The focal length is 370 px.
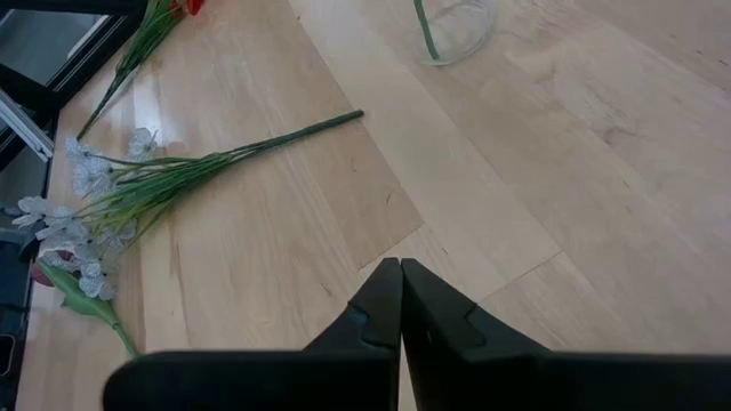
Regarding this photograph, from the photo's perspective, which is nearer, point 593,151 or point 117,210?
point 593,151

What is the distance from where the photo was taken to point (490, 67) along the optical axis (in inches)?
8.61

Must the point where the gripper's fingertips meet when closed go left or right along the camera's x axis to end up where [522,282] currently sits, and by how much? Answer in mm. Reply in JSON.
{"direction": "right", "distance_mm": 60}

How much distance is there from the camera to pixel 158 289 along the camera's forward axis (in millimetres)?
302

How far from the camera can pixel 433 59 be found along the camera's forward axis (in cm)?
24.3

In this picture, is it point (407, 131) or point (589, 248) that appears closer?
point (589, 248)

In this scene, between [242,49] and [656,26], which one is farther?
[242,49]

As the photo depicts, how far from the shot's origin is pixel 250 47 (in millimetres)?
371

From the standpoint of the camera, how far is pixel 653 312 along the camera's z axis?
0.14 metres

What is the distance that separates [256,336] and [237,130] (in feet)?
0.60

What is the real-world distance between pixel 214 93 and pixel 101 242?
6.93 inches

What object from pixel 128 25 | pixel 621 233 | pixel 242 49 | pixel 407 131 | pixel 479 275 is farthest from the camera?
pixel 128 25

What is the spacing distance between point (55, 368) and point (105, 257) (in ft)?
0.37

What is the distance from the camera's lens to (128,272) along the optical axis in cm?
33.3

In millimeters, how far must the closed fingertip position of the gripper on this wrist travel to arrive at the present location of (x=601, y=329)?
96

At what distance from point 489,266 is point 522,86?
10.2 cm

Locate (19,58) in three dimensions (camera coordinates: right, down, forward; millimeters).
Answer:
(-574, -247, 611)

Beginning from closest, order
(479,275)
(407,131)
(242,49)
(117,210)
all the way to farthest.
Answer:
(479,275) → (407,131) → (117,210) → (242,49)

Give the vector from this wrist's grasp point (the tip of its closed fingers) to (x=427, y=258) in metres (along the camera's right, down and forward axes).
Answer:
(0.021, 0.008, 0.086)

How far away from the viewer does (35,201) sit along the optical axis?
318 mm

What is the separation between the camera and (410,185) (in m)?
0.22

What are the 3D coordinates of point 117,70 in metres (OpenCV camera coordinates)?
(-0.338, -0.187, 0.499)

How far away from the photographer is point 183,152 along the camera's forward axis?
1.184 feet

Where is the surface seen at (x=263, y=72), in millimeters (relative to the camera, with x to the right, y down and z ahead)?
(-95, -125, 341)

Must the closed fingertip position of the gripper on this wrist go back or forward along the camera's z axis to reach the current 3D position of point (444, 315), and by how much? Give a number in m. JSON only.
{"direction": "back", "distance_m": 0.038}

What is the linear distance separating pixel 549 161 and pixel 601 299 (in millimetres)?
68

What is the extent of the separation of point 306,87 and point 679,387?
29.9 cm
